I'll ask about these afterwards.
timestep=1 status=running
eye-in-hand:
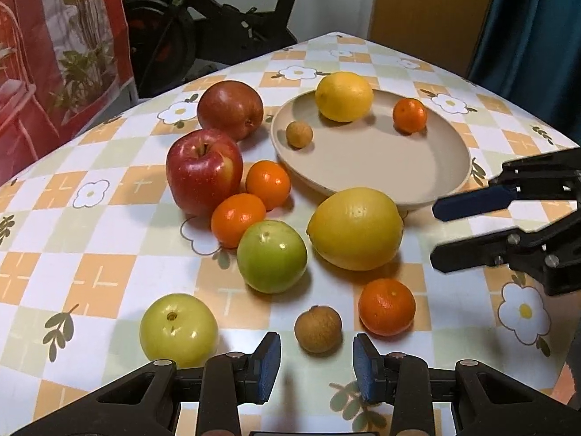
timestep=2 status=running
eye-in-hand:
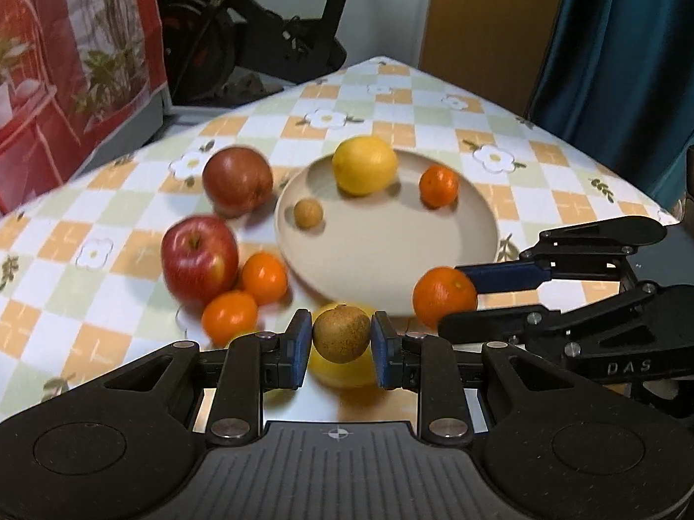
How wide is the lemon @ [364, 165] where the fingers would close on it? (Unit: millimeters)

63 mm

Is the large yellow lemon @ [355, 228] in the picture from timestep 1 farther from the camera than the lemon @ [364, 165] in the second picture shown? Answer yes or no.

No

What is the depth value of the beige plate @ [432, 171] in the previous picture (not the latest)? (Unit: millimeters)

303 mm

